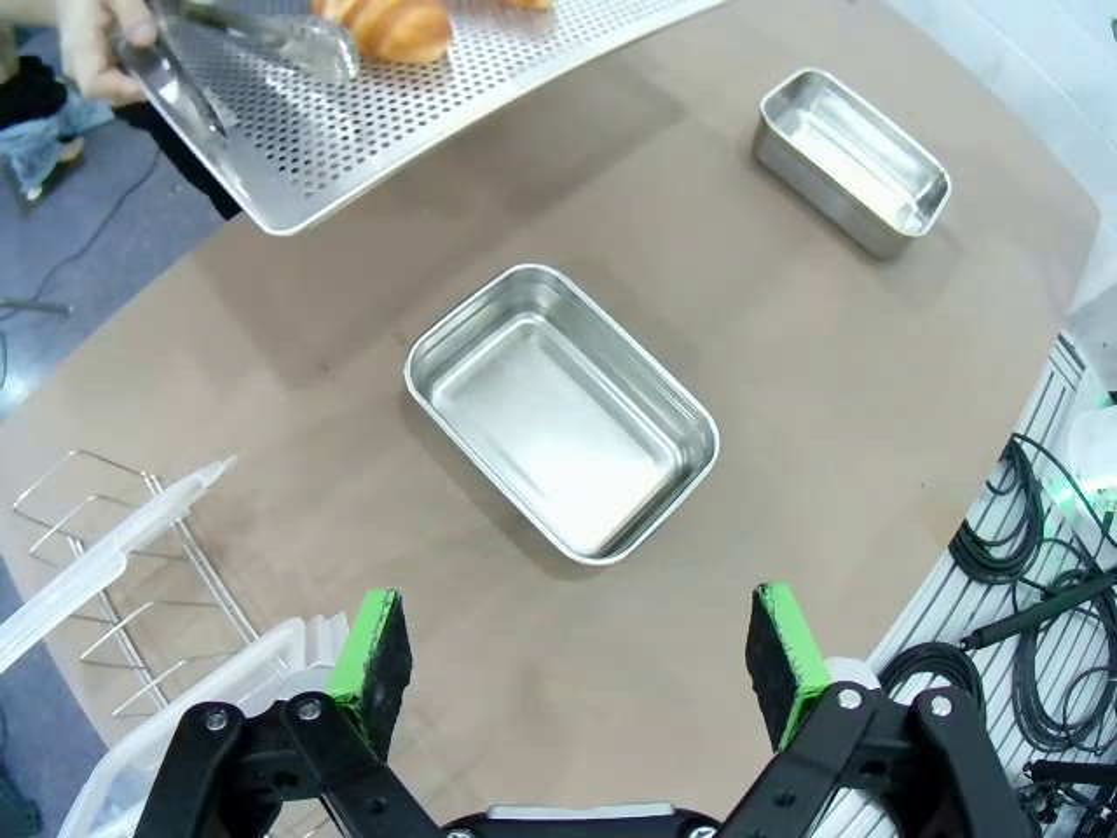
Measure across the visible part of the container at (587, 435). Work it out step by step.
Physical size: about 13.0 cm
Edges: (492, 479), (631, 339)
Size in the image = sqrt((631 - 492)^2 + (479 - 339)^2) = 197 px
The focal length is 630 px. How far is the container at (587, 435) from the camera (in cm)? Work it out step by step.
Depth = focal length * physical size / size in the image = 630 * 13.0 / 197 = 41.6 cm
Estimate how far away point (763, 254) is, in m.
0.497
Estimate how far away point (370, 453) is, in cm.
41.7
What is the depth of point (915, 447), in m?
0.458
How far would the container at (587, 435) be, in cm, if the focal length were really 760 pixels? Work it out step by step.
Depth = focal length * physical size / size in the image = 760 * 13.0 / 197 = 50.2 cm
